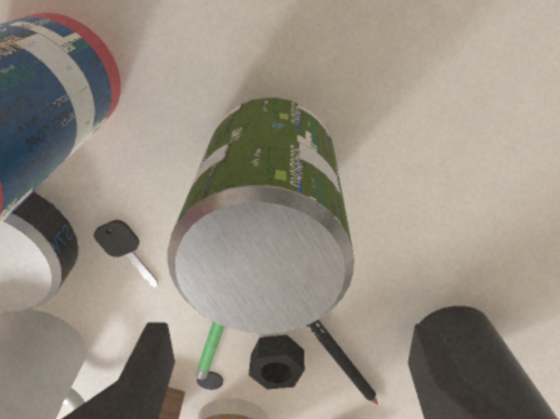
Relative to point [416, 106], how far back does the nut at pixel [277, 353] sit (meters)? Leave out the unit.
0.084
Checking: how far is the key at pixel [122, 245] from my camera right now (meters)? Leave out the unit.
0.299
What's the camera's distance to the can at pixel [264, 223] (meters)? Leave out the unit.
0.158
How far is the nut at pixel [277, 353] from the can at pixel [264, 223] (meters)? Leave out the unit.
0.201
